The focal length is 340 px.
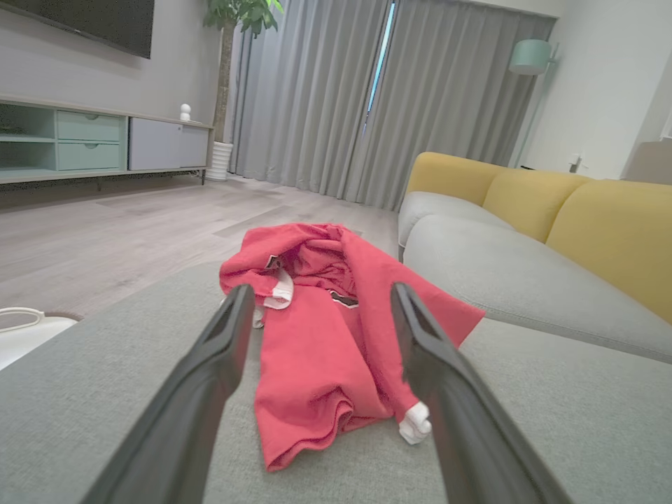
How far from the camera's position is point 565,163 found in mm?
2287

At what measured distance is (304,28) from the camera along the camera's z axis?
3.451 meters

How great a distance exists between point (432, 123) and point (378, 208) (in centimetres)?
98.9

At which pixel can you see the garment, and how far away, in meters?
[327,330], 0.261 meters

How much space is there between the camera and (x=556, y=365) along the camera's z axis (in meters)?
0.388

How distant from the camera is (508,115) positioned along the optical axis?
3.374 m

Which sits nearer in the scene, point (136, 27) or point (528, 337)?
point (528, 337)

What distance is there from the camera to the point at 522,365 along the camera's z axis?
1.211 feet

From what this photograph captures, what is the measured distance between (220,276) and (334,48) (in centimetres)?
375.2

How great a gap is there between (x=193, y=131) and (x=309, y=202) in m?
1.142

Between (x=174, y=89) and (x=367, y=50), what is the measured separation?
6.143ft

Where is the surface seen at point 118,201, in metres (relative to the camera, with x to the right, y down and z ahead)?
(-1.271, -0.298, 1.940)

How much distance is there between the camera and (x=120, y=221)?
163.3 cm

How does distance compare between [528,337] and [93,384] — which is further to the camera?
[528,337]

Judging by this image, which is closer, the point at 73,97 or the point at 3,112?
the point at 3,112

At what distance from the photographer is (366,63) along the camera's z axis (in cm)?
345.6

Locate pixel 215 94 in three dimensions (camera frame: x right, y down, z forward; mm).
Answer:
(-1160, -1515, 3276)

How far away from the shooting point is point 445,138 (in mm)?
3506
